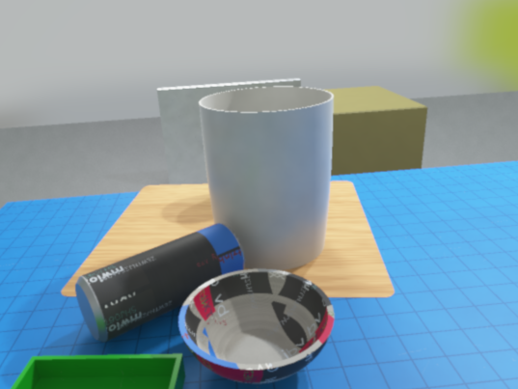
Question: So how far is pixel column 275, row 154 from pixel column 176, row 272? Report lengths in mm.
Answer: 125

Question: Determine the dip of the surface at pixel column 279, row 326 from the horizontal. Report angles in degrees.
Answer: 40

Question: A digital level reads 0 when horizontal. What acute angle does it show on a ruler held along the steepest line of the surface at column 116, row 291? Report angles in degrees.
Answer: 46

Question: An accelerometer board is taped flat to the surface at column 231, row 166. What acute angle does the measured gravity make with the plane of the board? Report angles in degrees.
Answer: 1

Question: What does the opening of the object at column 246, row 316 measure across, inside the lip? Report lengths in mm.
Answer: 96

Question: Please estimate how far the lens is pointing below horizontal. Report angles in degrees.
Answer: 23

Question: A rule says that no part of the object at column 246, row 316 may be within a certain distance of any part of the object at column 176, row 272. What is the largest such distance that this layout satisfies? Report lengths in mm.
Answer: 23

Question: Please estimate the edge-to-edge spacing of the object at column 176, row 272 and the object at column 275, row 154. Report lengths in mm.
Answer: 7

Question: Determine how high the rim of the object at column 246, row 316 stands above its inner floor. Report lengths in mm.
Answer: 35

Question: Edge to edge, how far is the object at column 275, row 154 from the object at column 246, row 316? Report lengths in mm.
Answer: 55

